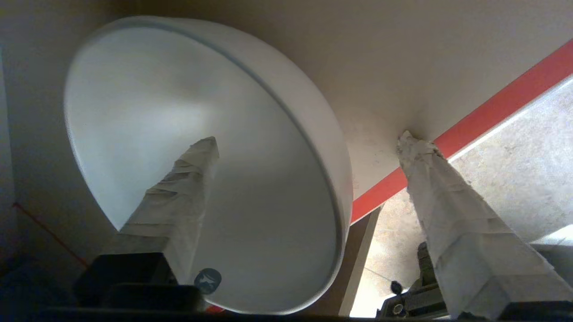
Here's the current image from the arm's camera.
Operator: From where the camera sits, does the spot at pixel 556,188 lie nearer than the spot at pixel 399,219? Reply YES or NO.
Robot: YES
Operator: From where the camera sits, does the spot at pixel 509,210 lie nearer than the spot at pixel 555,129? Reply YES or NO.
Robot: NO
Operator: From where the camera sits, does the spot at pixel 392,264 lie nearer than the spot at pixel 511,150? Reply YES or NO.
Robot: NO
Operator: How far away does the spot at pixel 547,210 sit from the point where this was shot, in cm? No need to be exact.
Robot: 57
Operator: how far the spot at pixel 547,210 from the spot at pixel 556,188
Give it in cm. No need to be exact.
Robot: 5
